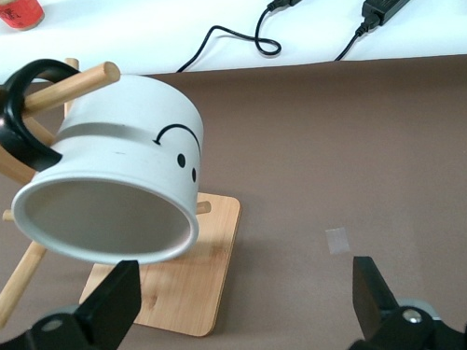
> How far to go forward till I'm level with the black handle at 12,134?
About 9 millimetres
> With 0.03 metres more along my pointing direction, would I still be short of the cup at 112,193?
Yes
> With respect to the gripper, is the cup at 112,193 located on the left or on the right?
Left
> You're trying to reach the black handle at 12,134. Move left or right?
Left
